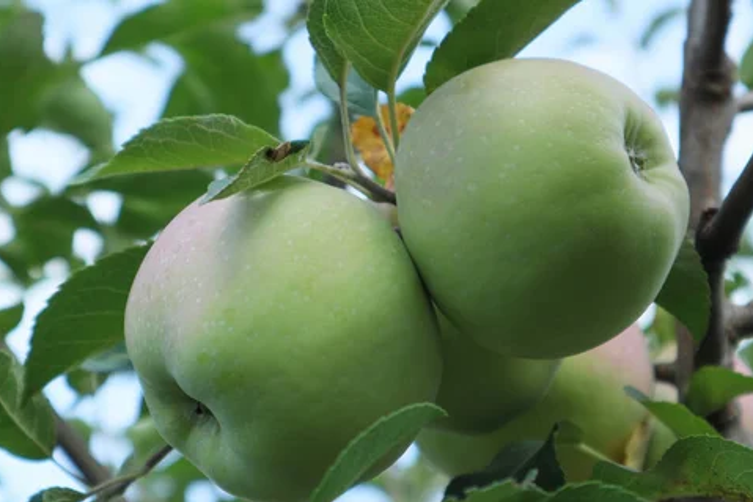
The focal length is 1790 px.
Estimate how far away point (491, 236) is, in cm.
40.9
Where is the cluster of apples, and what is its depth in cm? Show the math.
Pixel: (423, 301)
Endpoints: (145, 395), (683, 183)
Span in pixels = √((683 − 145)² + (395 − 183)²) = 578 px
Real span ≈ 13.4 cm
Depth = focal length × real span ÷ span in pixels = 1790 × 13.4 ÷ 578 = 41.5 cm
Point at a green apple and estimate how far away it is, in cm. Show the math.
Pixel: (280, 334)
Endpoints: (195, 463), (365, 202)
Span in pixels = √((365 − 195)² + (463 − 202)²) = 311 px
Real span ≈ 7.2 cm
Depth = focal length × real span ÷ span in pixels = 1790 × 7.2 ÷ 311 = 41.4 cm
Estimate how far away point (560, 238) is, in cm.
40.6
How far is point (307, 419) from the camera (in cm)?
40.7
